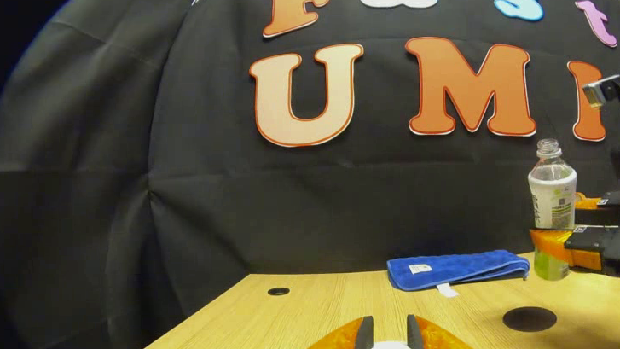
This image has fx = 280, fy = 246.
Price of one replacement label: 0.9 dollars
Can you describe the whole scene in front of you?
I see a pale wood-grain tabletop with a folded blue cloth on it, in front of a black fabric backdrop decorated with large colourful letters. On the right, a gripper with orange fingers holds a clear bottle with a pale label. The tips of another pair of orange fingers show at the bottom of my view.
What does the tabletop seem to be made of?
It looks like wood or a wood-grain laminate.
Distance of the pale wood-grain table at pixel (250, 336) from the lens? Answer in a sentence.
The pale wood-grain table at pixel (250, 336) lies at roughly 16.0 inches from the camera.
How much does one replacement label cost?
One replacement label costs 0.9 dollars.
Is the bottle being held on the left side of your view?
No, the bottle is on the right side of my view.
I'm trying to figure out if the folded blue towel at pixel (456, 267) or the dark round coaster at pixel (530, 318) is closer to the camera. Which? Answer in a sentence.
Looking at the folded blue towel at pixel (456, 267) and the dark round coaster at pixel (530, 318), the camera sits closer to the dark round coaster.
